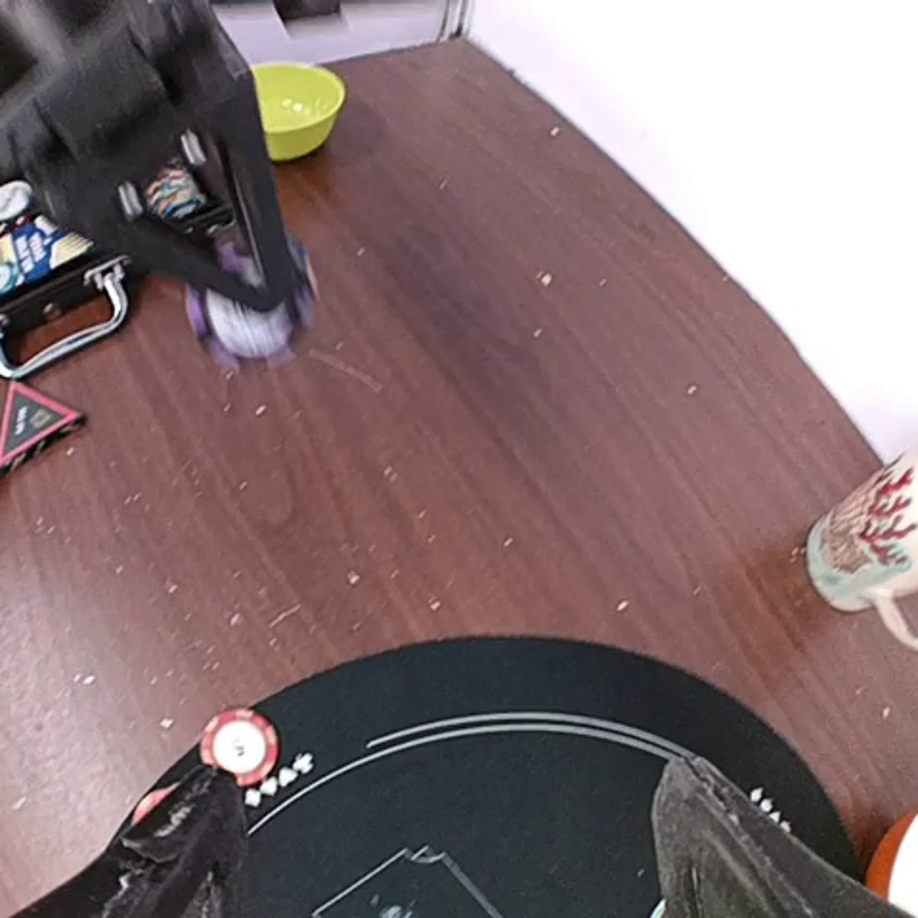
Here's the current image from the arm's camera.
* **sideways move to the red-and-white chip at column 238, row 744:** left 4 inches
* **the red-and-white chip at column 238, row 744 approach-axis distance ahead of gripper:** 6 inches
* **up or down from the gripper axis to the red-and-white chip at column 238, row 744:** down
